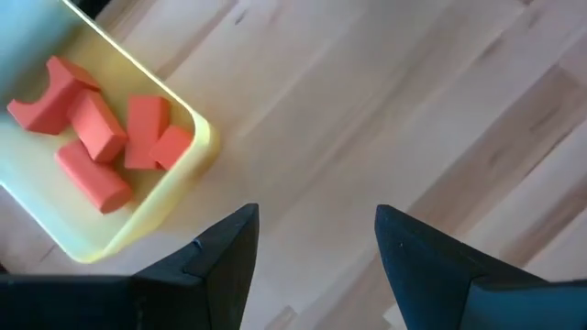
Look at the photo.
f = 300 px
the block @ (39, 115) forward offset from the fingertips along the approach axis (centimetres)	14.6
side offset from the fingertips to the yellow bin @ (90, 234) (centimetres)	left by 19.0
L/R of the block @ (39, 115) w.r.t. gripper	left
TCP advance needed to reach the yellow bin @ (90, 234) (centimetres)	12.5
